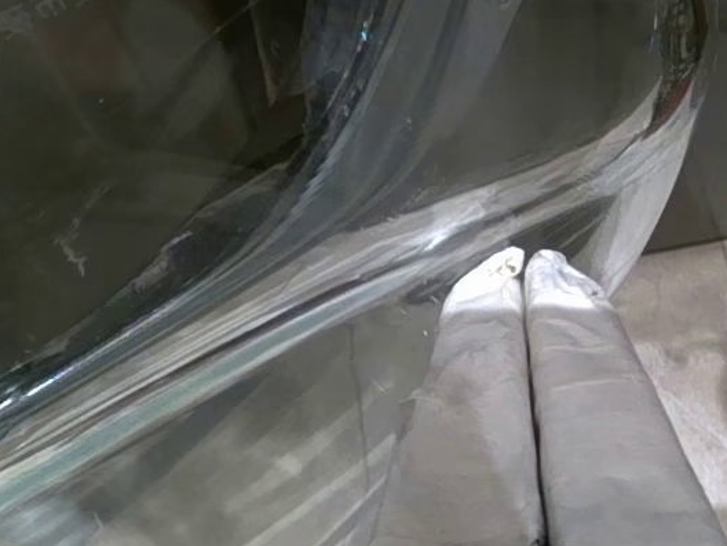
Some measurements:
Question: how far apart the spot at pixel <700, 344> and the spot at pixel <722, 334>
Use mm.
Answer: 22 mm

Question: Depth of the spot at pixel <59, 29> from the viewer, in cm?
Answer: 43.2 cm

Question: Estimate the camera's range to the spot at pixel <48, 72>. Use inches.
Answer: 17.8 in

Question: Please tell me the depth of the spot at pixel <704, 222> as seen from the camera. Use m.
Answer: 0.732 m

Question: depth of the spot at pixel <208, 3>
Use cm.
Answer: 45.1 cm

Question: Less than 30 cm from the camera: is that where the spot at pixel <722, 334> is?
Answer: no

